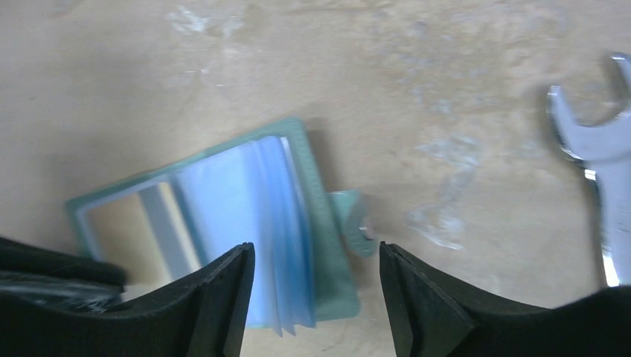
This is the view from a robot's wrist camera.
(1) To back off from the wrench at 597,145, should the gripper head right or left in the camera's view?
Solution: Left.
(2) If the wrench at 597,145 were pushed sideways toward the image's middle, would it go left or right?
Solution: Left.
